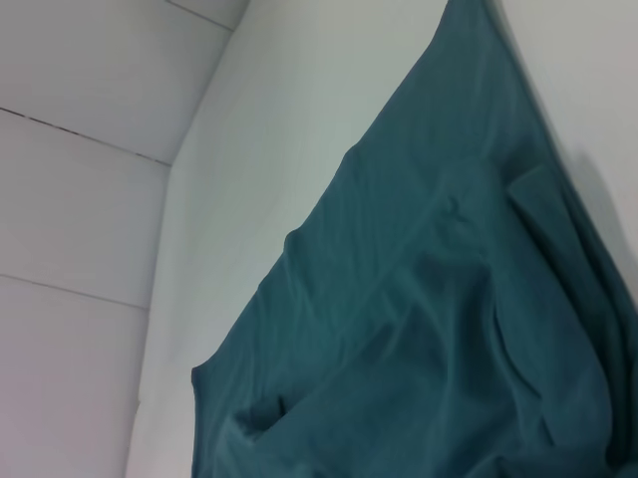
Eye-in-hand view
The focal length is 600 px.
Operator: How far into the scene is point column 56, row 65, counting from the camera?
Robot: 1.215 metres
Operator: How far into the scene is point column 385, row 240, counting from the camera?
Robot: 0.414 metres
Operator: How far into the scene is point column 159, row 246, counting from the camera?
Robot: 1.288 metres
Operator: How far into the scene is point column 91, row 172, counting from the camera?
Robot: 1.323 metres
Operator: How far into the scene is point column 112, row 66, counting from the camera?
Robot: 1.221 metres
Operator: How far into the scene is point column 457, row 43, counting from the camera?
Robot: 0.402 metres
